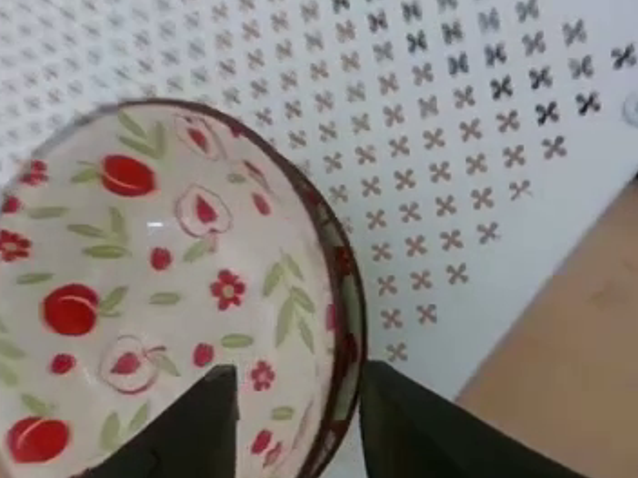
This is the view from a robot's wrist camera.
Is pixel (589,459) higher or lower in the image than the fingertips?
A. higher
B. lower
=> B.
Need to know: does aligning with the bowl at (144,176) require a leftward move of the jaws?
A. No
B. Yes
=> B.
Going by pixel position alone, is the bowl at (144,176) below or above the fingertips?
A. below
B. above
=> B.
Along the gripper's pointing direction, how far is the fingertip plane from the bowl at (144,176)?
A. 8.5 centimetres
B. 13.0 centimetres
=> A.
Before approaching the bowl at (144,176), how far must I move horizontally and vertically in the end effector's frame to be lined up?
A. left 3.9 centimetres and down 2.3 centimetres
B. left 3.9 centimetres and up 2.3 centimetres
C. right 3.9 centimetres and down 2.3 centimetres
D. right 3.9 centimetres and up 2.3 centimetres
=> B.
